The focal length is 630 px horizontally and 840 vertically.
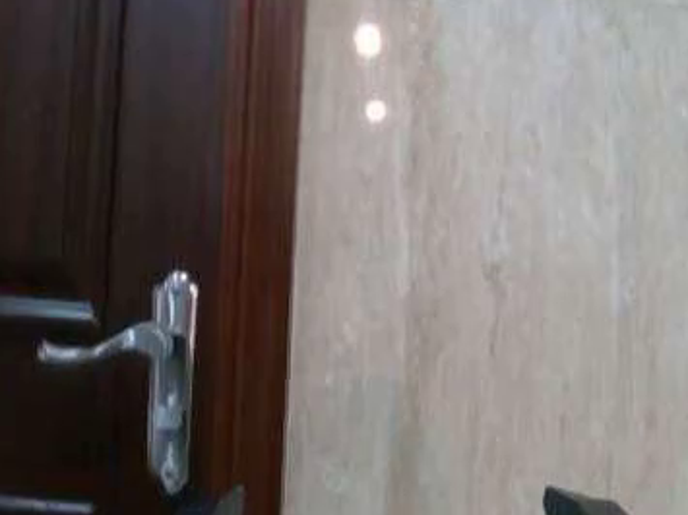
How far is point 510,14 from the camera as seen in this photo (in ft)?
1.55

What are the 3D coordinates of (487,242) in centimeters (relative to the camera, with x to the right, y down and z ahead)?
(10.6, -0.8, 46.3)

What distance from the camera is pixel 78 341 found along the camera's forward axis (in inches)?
22.72

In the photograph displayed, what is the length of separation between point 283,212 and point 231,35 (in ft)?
0.35

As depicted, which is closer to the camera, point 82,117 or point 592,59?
point 592,59

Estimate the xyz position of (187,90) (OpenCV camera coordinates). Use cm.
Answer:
(-14.2, -11.4, 58.5)

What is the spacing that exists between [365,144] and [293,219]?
7.1 cm

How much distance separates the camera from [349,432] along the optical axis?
18.11 inches

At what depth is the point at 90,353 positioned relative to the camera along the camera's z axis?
1.715ft

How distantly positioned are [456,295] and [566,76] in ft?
0.48

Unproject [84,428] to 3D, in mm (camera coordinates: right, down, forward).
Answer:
(-234, 116, 572)

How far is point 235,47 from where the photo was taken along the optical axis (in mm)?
470

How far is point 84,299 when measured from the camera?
580 millimetres

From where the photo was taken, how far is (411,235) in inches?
18.38

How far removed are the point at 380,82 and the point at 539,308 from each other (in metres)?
0.17

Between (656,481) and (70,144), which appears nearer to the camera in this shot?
(656,481)

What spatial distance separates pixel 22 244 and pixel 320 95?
0.31 meters

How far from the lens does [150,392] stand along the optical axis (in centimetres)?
56.2

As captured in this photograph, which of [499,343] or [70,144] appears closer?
[499,343]

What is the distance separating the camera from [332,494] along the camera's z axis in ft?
1.50

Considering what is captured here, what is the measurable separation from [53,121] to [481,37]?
38.8 centimetres
